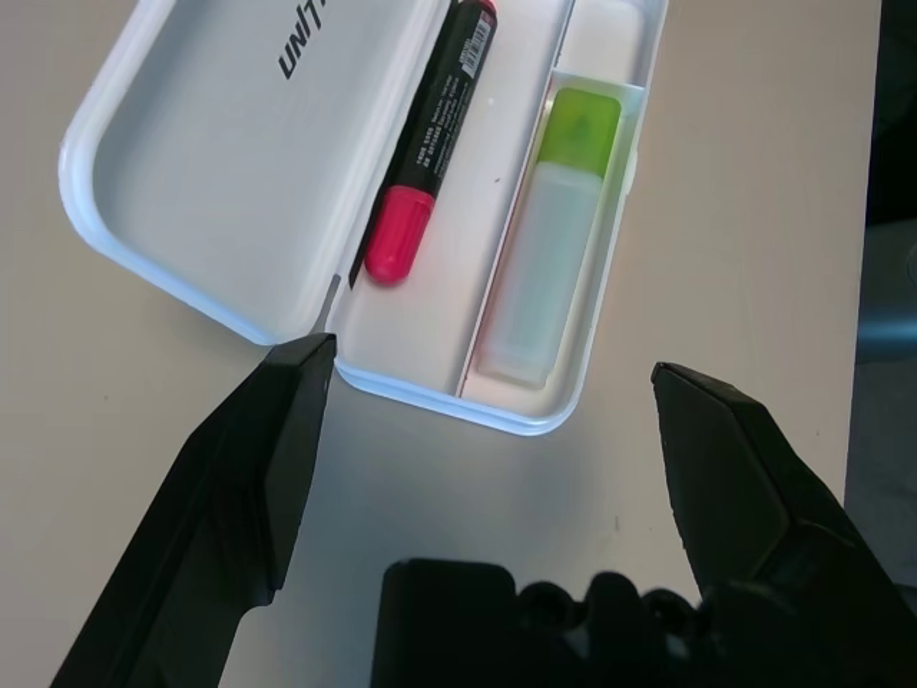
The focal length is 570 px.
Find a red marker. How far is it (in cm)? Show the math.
Pixel: (453, 72)
Edge pixels: (412, 133), (453, 148)
Size in pixels = √((453 − 412)² + (148 − 133)²) = 44 px
True size ≈ 1.6 cm
Depth = focal length × true size ÷ size in pixels = 570 × 1.6 ÷ 44 = 20.7 cm
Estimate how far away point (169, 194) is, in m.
0.134
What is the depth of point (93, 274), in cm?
21.3
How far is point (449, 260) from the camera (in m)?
0.206
